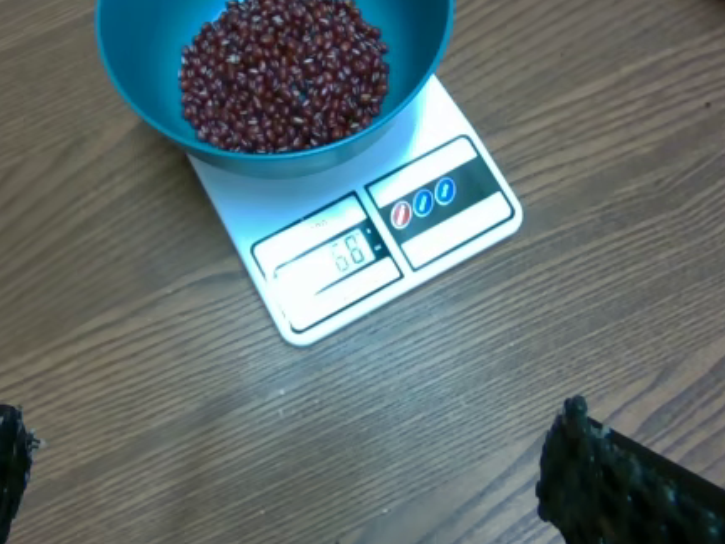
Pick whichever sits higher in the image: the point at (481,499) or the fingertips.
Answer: The fingertips
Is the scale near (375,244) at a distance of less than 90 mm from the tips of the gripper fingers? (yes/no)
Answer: No
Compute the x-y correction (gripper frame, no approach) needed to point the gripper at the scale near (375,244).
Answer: 45 mm right, 61 mm down
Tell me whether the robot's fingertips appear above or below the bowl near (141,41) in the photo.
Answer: Below
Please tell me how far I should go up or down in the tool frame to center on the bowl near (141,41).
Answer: 42 mm up
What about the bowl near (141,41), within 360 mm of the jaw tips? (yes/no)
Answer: Yes
